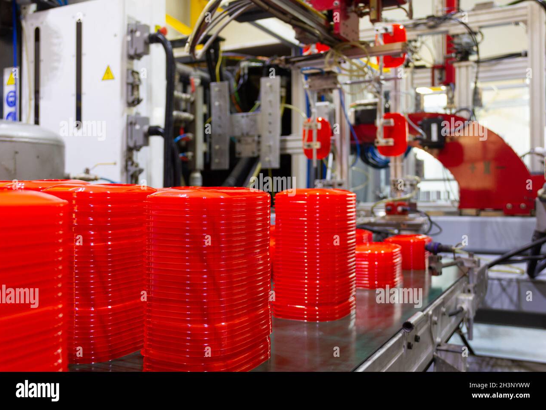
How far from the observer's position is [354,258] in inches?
48.8

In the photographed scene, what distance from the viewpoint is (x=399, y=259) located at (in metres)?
1.61

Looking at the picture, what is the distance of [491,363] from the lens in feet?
7.26

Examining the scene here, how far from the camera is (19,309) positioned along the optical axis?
0.52 meters

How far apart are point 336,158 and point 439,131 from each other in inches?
30.2

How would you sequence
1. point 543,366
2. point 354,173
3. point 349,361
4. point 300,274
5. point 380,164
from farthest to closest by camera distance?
point 354,173, point 380,164, point 543,366, point 300,274, point 349,361

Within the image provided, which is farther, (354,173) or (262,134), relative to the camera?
(354,173)

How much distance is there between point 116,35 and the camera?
2.29 metres

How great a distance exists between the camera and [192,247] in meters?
0.70

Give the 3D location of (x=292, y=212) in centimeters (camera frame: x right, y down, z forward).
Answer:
(5, 2, 113)

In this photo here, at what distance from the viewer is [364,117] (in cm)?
351

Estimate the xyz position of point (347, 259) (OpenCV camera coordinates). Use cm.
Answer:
(19, 14, 118)

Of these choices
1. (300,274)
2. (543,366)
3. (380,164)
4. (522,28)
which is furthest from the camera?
(522,28)

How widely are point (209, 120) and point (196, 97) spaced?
203mm

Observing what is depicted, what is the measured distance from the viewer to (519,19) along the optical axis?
3.26 meters

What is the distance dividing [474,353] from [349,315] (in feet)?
6.17

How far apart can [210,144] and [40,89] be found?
4.32ft

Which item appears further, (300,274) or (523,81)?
(523,81)

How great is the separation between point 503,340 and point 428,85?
332 centimetres

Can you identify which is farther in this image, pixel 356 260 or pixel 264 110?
pixel 264 110

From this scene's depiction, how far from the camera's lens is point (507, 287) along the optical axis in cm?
243

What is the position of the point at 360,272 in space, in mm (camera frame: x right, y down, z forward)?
(295, 228, 1524)
